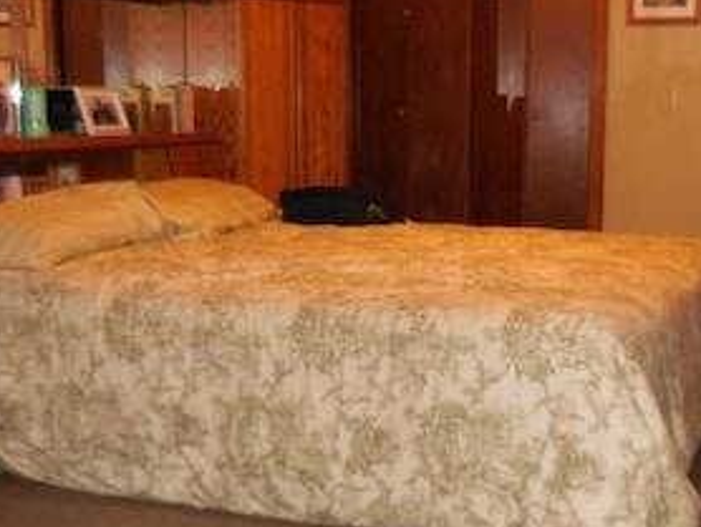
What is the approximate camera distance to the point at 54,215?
3756 millimetres

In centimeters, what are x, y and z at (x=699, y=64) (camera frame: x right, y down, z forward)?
(166, -95, 561)

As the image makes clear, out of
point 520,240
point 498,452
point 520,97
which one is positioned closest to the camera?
point 498,452

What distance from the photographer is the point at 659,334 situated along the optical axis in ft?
9.82

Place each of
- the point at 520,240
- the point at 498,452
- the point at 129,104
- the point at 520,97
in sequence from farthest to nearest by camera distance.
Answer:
the point at 520,97 > the point at 129,104 > the point at 520,240 > the point at 498,452

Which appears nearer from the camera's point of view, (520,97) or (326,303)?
(326,303)

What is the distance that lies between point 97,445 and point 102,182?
1345 mm

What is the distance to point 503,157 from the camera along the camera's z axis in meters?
6.01

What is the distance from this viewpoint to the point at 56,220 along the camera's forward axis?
147 inches

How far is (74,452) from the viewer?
3396 millimetres

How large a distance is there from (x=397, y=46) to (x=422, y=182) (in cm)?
71

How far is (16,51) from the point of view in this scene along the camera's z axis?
174 inches

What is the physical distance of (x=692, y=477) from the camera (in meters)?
3.47

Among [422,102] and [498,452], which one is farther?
[422,102]

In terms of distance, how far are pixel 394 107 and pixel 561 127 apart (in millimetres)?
883

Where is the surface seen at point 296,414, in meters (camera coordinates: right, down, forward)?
(-0.14, 0.39, 3.07)

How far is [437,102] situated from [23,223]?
2910 mm

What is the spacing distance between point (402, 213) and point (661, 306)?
3178mm

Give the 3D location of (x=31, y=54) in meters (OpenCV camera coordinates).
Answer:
(-1.17, -0.77, 4.51)

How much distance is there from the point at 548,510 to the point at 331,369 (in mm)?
653

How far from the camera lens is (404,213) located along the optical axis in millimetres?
6252

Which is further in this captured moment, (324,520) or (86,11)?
(86,11)

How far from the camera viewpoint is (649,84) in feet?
18.7
